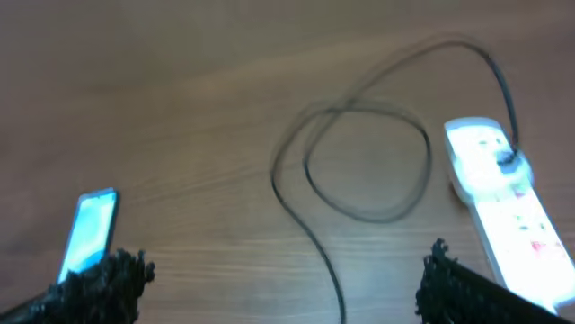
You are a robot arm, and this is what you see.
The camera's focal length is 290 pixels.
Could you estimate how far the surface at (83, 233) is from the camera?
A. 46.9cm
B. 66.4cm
A
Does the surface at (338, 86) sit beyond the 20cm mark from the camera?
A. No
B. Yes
B
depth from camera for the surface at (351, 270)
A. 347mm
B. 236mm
A
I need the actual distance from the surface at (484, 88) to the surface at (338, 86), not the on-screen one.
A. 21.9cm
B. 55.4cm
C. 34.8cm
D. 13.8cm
A
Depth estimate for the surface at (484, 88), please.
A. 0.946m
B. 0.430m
B
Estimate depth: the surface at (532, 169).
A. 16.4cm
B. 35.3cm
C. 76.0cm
B
